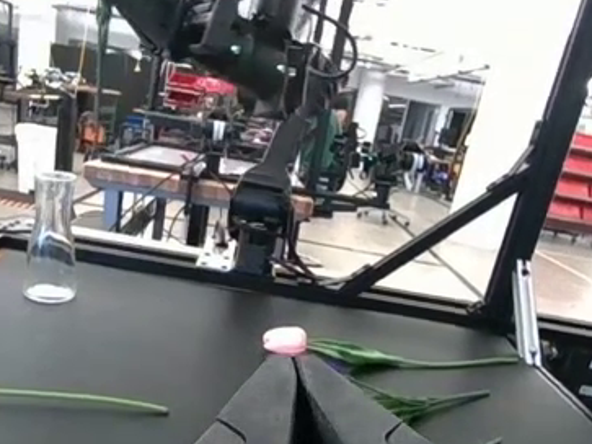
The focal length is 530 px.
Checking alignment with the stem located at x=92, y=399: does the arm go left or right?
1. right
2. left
2
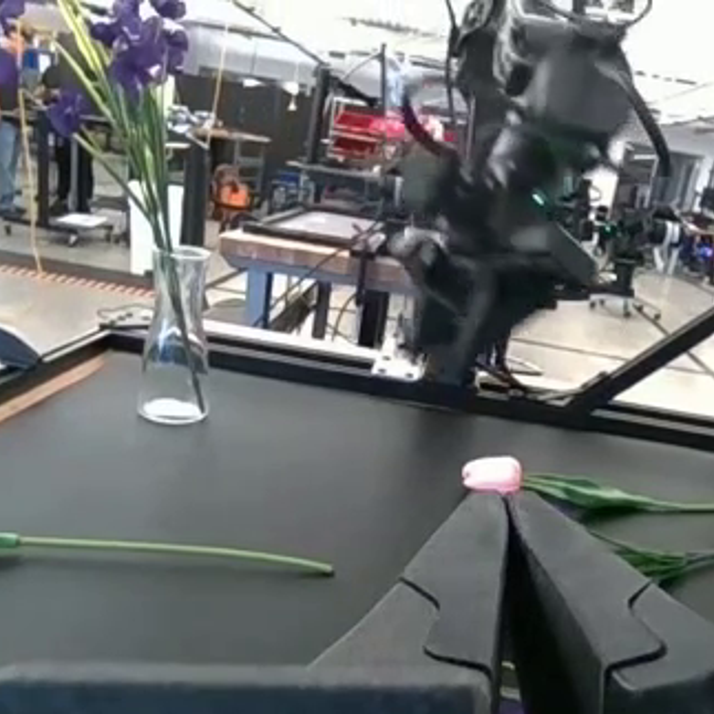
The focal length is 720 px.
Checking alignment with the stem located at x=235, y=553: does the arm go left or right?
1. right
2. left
2
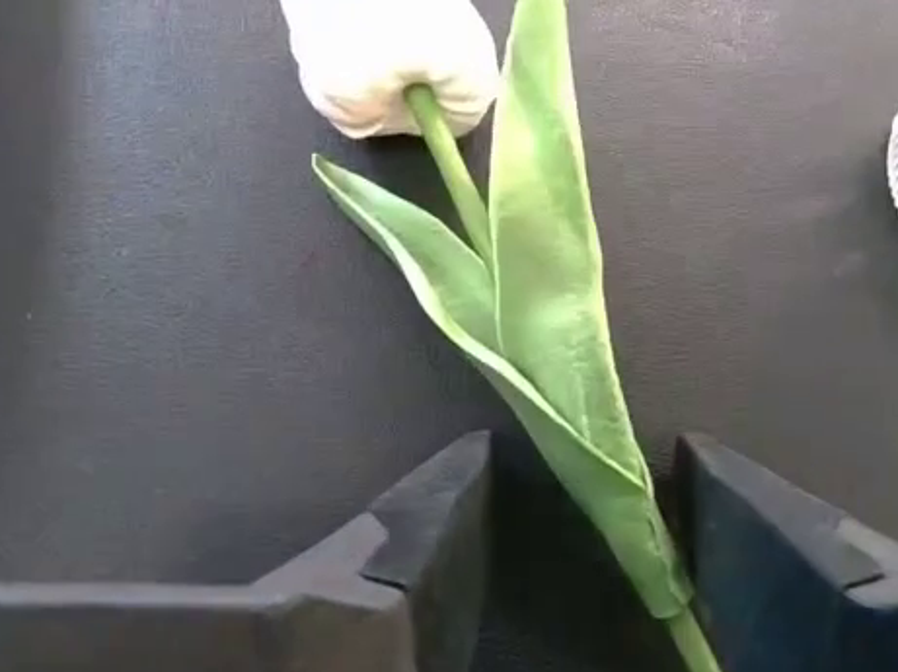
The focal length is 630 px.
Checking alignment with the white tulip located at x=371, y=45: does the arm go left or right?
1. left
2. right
1
